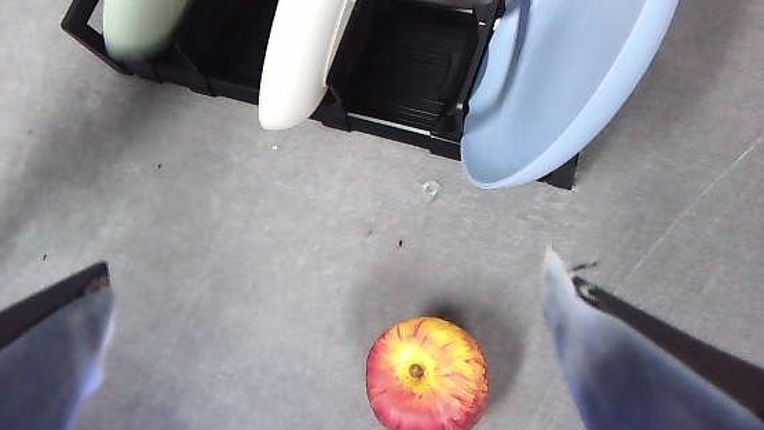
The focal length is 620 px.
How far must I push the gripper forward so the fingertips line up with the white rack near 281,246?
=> I don't see any white rack in this image.
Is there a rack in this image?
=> yes
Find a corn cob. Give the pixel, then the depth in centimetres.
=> I can't tell, because I don't see any corn cob.
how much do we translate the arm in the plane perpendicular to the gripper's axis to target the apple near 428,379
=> 5.3 cm to the right and 16.8 cm down, roughly.
